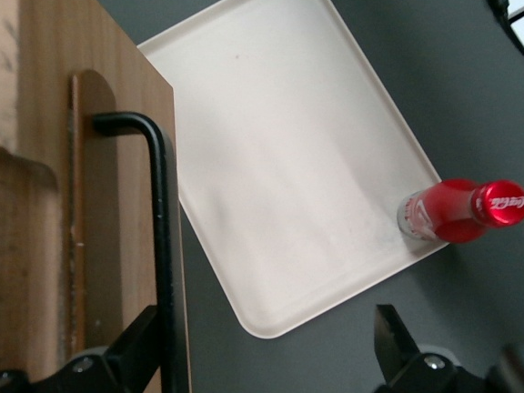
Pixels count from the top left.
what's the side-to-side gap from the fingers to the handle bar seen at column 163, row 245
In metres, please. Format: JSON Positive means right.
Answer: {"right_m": -0.039}
